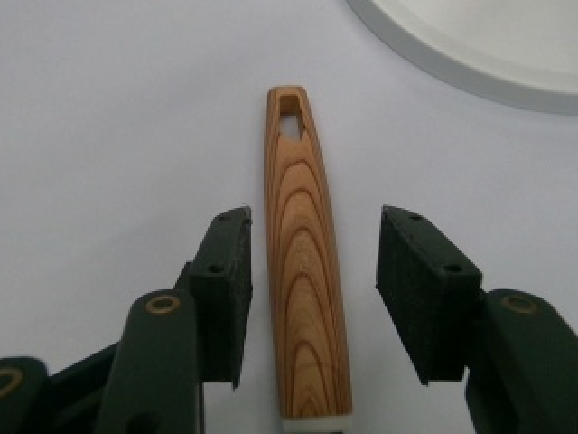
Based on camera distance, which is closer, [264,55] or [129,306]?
[129,306]

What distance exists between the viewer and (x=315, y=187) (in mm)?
140

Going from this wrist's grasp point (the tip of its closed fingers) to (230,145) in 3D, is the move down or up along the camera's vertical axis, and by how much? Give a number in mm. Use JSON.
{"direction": "up", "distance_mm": 36}

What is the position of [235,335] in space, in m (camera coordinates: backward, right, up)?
(-0.074, -0.010, -0.022)

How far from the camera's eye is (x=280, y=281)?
0.125 metres

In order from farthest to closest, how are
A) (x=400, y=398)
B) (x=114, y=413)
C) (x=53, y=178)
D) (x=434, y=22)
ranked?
(x=434, y=22)
(x=53, y=178)
(x=400, y=398)
(x=114, y=413)

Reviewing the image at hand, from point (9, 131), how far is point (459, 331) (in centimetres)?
17.6

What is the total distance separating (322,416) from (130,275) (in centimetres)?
7.9

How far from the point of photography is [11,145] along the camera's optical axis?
15.2 centimetres

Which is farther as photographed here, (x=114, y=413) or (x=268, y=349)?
(x=268, y=349)

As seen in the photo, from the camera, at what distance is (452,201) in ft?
0.498

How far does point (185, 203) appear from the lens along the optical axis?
0.481 feet

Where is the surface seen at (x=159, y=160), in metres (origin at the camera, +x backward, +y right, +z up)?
(-0.152, -0.051, 0.022)

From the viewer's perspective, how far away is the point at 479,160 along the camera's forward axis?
0.521 ft

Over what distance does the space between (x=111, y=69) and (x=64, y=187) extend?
5.7cm

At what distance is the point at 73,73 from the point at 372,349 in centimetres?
16.5

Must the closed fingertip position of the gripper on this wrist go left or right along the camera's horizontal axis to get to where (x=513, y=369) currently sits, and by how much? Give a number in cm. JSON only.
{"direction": "right", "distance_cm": 2.7}

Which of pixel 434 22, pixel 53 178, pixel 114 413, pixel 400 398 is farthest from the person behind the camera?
pixel 434 22

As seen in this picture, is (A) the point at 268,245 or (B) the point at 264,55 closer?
(A) the point at 268,245

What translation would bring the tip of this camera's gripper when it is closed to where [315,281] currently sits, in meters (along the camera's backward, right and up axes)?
(-0.010, 0.003, -0.013)

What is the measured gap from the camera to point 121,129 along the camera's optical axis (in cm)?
15.7

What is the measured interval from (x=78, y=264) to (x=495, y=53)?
186 millimetres

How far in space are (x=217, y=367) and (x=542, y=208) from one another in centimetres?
14.0

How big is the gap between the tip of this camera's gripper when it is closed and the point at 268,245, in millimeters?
23

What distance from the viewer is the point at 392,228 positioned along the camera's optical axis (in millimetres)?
91

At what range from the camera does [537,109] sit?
0.548 ft

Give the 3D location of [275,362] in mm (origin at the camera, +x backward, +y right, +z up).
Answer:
(-120, -4, -45)
